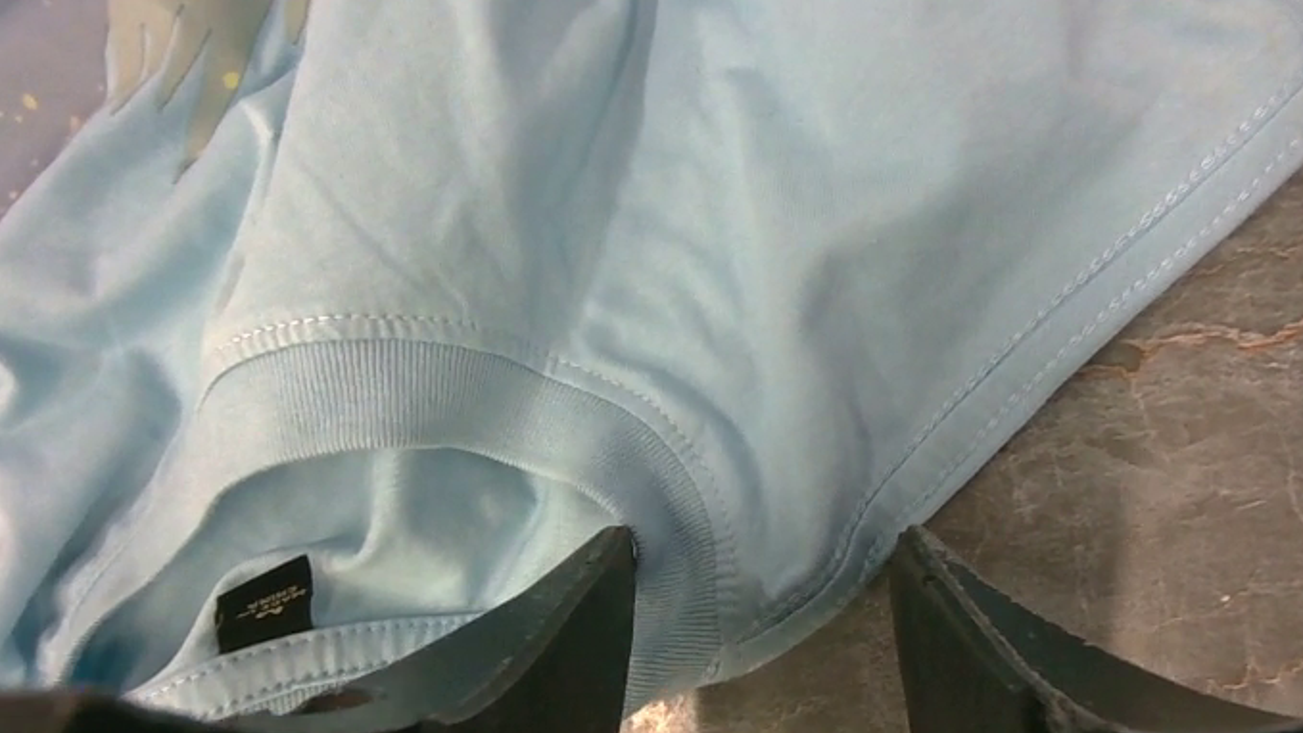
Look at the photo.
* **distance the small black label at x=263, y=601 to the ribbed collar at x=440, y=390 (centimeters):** 5.2
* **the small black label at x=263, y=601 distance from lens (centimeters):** 14.9
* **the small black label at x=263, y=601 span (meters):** 0.017
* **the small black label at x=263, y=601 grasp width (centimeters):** 1.1
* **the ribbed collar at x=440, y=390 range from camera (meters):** 0.143
